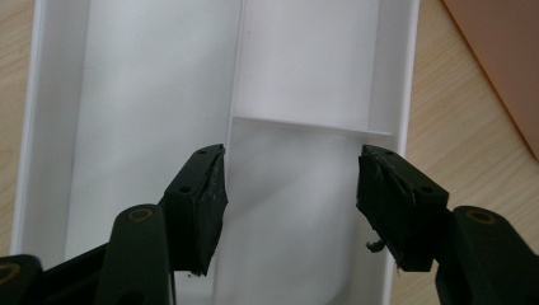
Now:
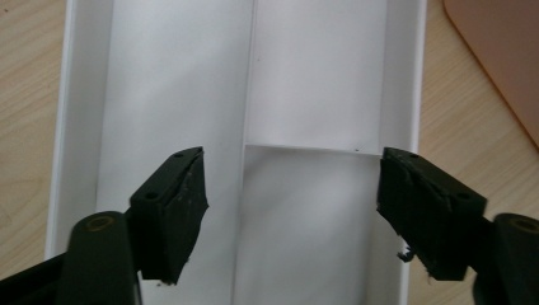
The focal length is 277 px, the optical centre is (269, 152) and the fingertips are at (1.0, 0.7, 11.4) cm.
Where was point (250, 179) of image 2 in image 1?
[235, 156]
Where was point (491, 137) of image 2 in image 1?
[478, 122]
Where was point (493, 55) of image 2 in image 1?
[484, 39]
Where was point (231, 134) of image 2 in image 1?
[218, 106]
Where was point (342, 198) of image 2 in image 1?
[330, 182]
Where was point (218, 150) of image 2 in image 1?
[204, 126]
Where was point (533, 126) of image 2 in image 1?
[518, 112]
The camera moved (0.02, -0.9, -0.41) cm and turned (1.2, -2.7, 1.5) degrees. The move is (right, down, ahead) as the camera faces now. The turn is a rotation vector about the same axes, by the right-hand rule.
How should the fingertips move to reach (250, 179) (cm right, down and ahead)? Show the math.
In image 1: (235, 156)
Lens distortion: small
Corrected for the turn = (235, 156) rotated by (-1.2, 2.7, -1.5) degrees = (248, 162)
Shift in y = 162 - 179 = -17 px
Pixels from centre = 162 - 152 = 10 px
Depth = (focal length * move down - pixels from centre * move ahead) / shift = (277 * (-0.9) - 10 * (-0.41)) / (-17) = (-249.3 - (-4.1)) / (-17) = -245.2 / (-17) = 14.4 cm
Right of the camera = (x - centre x) * depth / focal length = (250 - 269) * 14.4 / 277 = -1.0 cm
Down from the camera = (y - centre y) * depth / focal length = (179 - 152) * 14.4 / 277 = 1.4 cm
Offset = (right, down, depth) - fingertips = (-1.0, 1.4, 14.4) - (1.0, 0.7, 11.4) = (-2.0, 0.7, 3.0) cm
Is that point where the fingertips would close? no
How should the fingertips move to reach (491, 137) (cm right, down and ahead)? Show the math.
In image 1: (478, 122)
Lens distortion: small
Corrected for the turn = (478, 122) rotated by (-1.2, 2.7, -1.5) degrees = (498, 121)
Shift in y = 121 - 137 = -16 px
Pixels from centre = 121 - 152 = -31 px
Depth = (focal length * move down - pixels from centre * move ahead) / shift = (277 * (-0.9) - (-31) * (-0.41)) / (-16) = (-249.3 - 12.71) / (-16) = -262.01 / (-16) = 16.4 cm
Right of the camera ≈ 13.3 cm
Down from the camera ≈ -0.9 cm
Offset = (right, down, depth) - fingertips = (13.3, -0.9, 16.4) - (1.0, 0.7, 11.4) = (12.3, -1.6, 5.0) cm
Is that point where the fingertips would close? no
